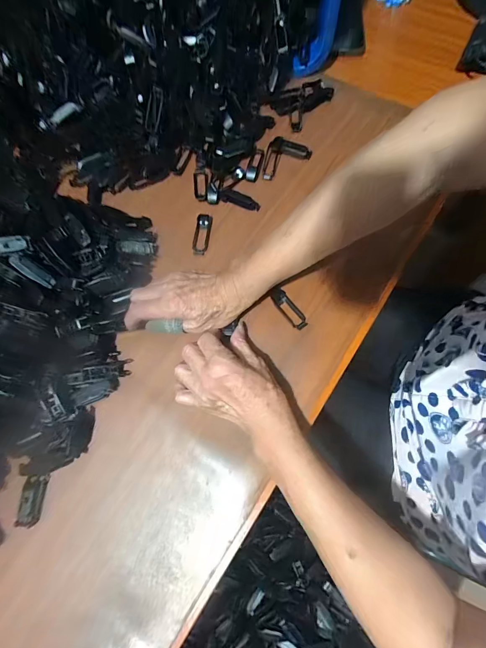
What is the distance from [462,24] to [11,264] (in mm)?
787

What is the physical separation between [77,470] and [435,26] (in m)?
0.867

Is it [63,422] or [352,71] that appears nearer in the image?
[63,422]

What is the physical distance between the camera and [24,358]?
0.348 m

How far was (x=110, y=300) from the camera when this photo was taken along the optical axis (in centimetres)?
40.2

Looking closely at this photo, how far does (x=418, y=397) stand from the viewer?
347 mm

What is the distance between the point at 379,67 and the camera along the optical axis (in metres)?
0.535

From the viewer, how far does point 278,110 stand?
506 millimetres

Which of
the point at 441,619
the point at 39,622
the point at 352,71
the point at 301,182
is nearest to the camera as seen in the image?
the point at 441,619

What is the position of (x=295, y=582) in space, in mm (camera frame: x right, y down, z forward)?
(105, 515, 660)

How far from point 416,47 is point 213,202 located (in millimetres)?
455

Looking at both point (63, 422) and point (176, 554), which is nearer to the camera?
point (176, 554)

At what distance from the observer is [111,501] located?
34.8cm

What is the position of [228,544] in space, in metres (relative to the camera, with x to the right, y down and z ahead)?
(-0.014, 0.217, 0.326)

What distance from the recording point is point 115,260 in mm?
411

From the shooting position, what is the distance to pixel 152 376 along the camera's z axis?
1.294 ft

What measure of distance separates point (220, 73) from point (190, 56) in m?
0.047

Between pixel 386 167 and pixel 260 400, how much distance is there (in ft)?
0.737

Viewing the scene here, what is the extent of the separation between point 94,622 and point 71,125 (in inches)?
24.85

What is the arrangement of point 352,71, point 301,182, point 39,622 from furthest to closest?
point 352,71 > point 301,182 > point 39,622

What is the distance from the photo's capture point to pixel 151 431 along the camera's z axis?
14.71 inches

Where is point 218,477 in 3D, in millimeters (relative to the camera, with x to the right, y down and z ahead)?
(-26, 162, 349)
